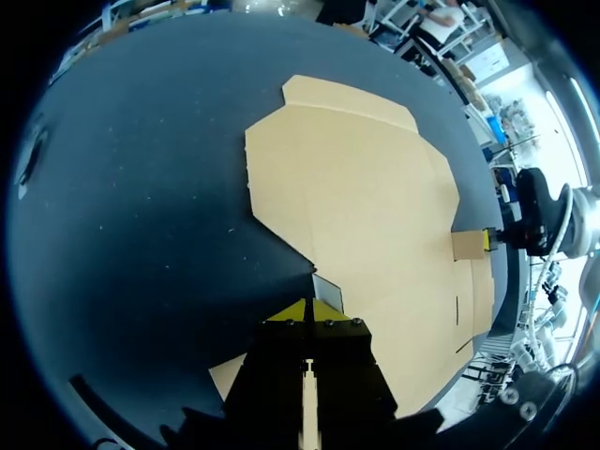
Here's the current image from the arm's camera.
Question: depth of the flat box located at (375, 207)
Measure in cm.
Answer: Maybe 16 cm.

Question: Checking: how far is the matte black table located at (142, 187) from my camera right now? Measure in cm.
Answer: The camera is 10 cm from the matte black table located at (142, 187).

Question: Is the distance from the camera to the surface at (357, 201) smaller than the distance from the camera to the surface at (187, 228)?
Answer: no

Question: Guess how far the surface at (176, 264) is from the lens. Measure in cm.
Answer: It's 10 cm away.

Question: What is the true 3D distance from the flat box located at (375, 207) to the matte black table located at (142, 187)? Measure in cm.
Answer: I'd say 18 cm.

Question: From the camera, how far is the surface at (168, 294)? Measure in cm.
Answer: Maybe 9 cm.

